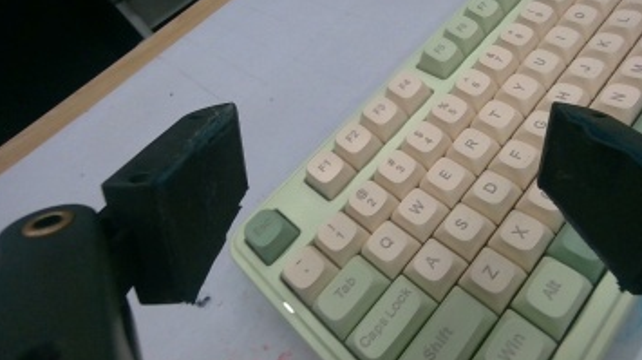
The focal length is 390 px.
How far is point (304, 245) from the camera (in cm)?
16.7
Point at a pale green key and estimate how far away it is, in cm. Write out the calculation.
Pixel: (344, 301)
Edges: (327, 322), (372, 268)
Size in the image = sqrt((372 - 327)^2 + (322 - 268)^2) = 70 px
Real size: about 2.5 cm
Depth = focal length * real size / size in the image = 390 * 2.5 / 70 = 13.9 cm
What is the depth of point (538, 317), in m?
0.127
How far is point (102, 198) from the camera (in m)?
0.270
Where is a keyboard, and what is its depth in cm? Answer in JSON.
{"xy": [416, 257], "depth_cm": 14.8}
